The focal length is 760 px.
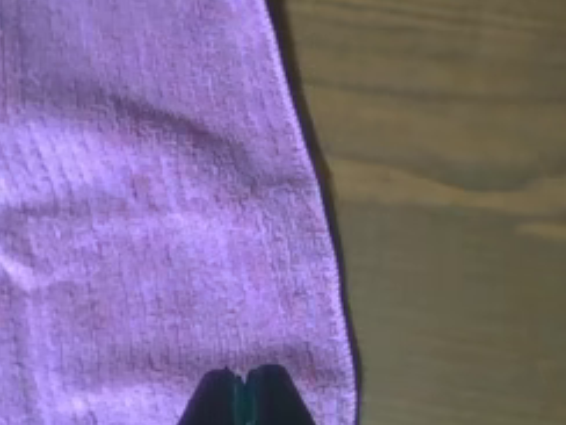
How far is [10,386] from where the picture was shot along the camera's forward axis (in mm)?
329

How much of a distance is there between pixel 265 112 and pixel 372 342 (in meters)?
0.107

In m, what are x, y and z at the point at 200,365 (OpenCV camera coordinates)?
(-0.036, 0.065, 0.328)

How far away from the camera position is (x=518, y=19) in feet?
1.059

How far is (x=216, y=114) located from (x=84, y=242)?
8.1cm

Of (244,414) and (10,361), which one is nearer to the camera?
(244,414)

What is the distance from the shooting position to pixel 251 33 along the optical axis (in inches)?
12.71

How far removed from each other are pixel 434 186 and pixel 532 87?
5.9 cm

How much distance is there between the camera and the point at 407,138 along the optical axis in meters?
0.325

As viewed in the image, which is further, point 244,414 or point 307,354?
point 307,354

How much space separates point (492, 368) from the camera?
32.5 centimetres

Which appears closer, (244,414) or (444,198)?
(244,414)

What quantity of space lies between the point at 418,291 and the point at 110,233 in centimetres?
13.5

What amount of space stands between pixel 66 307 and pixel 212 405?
0.863ft

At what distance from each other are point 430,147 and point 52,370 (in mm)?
190

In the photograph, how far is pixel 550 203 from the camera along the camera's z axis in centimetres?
32.4

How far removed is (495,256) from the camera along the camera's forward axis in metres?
0.325

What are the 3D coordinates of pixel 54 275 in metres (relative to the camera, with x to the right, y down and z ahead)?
(-0.101, 0.027, 0.329)

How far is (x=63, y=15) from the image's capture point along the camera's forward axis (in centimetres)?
32.8

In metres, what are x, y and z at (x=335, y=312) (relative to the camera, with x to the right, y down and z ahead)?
(0.021, 0.042, 0.325)

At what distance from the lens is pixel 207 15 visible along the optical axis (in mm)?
325
